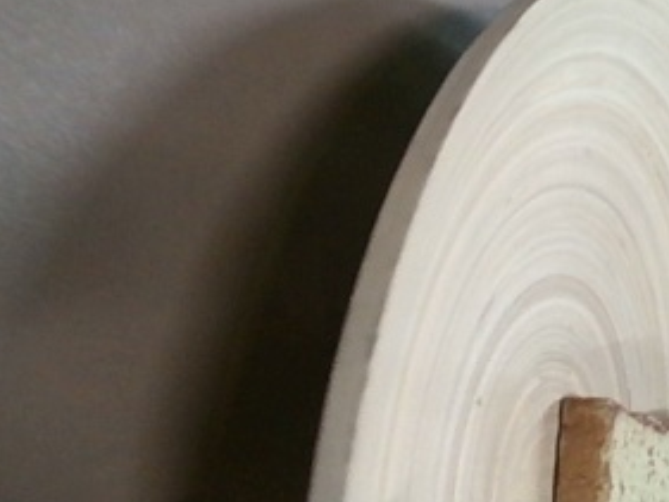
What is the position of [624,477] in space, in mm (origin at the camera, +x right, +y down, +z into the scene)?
(90, 71, 276)

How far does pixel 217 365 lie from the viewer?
0.198 m

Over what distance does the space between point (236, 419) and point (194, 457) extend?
0.013 m

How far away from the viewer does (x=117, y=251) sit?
0.180 metres

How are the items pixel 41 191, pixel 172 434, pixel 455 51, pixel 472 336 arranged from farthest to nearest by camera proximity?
pixel 455 51
pixel 472 336
pixel 172 434
pixel 41 191

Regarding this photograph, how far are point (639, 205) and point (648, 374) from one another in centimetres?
6.8

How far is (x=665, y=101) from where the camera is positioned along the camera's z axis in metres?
0.288

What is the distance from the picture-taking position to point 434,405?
0.207 meters

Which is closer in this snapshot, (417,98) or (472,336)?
(472,336)

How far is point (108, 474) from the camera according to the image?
17.7 cm

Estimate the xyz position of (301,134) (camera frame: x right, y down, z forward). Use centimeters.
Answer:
(-0.7, -2.7, 21.8)

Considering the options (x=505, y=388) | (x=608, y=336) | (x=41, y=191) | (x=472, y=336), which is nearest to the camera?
(x=41, y=191)

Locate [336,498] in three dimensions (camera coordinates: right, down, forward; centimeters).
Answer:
(0.1, 3.9, 14.4)

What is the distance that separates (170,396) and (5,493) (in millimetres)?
37

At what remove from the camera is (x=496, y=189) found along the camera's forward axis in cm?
21.9

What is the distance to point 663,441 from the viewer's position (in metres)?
0.294

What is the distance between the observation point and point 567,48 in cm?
22.8

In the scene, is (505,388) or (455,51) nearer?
(505,388)

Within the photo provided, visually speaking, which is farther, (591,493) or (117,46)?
(591,493)

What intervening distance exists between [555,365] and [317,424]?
0.088 meters

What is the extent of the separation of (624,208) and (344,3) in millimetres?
120

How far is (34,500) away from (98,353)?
0.028 m

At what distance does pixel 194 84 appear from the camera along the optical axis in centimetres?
19.4
